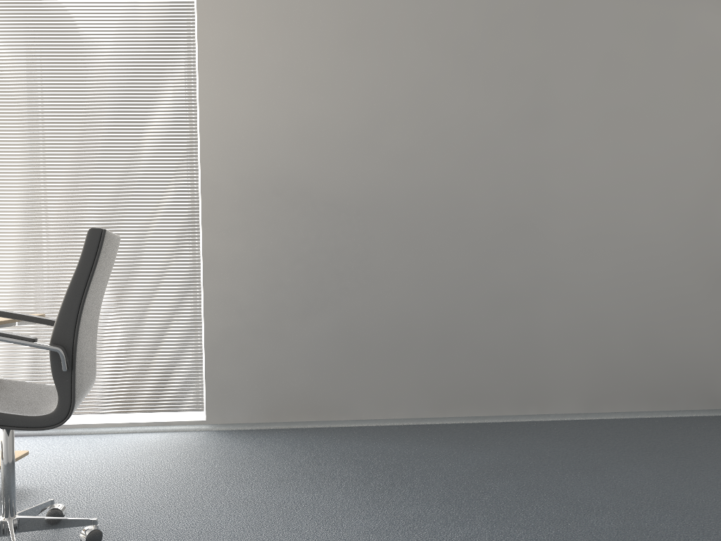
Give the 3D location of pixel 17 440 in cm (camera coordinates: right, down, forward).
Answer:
(-186, 92, 338)

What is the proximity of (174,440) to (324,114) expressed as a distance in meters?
1.97

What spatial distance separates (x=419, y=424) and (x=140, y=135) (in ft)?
7.52

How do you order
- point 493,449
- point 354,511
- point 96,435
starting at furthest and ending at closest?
point 96,435 → point 493,449 → point 354,511

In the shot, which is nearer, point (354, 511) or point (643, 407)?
point (354, 511)

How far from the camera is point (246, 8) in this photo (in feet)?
11.6

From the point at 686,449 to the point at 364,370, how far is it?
65.7 inches

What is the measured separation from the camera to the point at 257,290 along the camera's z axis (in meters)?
3.54

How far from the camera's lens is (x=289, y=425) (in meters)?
3.53

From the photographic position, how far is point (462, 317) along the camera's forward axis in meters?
3.59

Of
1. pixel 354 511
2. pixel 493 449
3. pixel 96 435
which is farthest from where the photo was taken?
pixel 96 435

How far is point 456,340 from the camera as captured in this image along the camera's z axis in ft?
11.8

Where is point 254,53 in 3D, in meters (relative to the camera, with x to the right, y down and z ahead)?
(-0.60, -1.22, 3.52)

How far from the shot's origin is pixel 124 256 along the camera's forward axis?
141 inches

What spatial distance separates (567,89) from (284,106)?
5.34 ft

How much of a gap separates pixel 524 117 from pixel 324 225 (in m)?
1.30

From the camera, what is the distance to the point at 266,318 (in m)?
3.54

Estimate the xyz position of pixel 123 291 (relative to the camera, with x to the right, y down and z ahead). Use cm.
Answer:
(-136, 12, 358)

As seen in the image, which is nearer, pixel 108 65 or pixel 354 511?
pixel 354 511

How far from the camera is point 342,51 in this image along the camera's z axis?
354 cm

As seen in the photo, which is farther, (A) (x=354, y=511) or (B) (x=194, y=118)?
(B) (x=194, y=118)

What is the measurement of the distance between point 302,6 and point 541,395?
8.55 feet

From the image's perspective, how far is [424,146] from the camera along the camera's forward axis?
3567 mm
